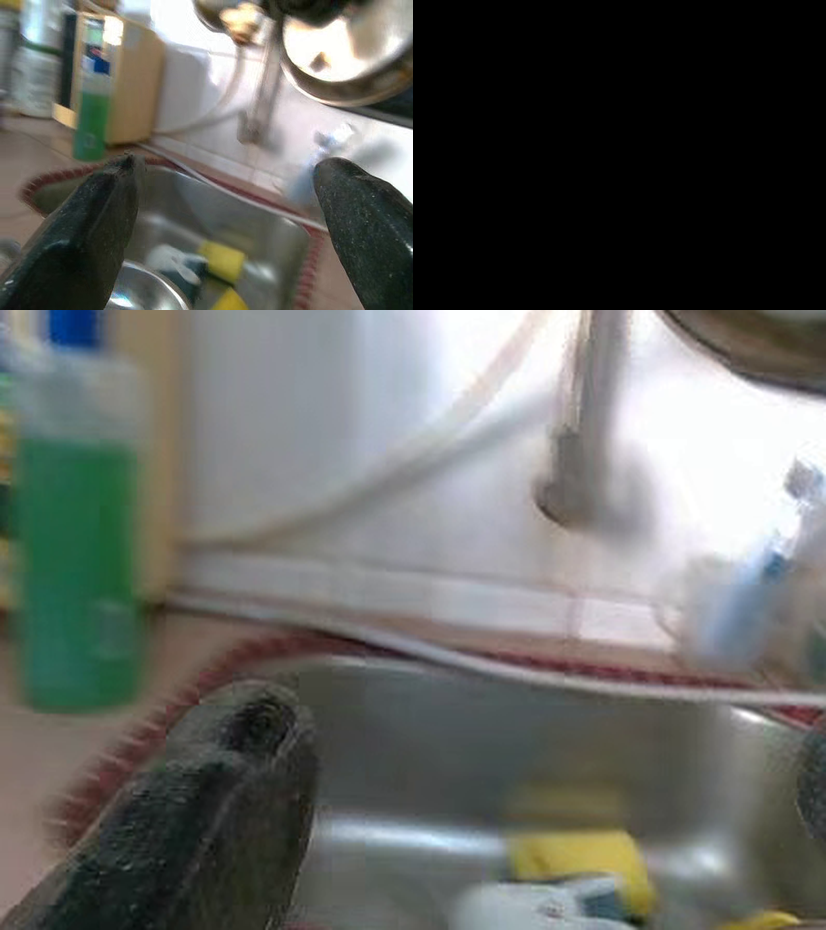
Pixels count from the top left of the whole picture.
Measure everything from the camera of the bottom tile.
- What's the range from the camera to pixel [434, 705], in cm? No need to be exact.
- 60 cm.
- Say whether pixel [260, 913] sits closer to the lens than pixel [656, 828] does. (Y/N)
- Y.
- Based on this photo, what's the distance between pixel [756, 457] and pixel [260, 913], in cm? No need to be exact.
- 62 cm.
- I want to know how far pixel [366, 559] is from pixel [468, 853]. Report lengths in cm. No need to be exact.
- 24 cm.
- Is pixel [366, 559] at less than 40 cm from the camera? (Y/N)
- N.
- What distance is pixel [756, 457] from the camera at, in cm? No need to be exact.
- 62 cm.
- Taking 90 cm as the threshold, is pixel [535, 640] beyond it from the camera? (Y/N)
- N.
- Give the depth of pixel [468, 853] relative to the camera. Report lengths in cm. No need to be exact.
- 61 cm.
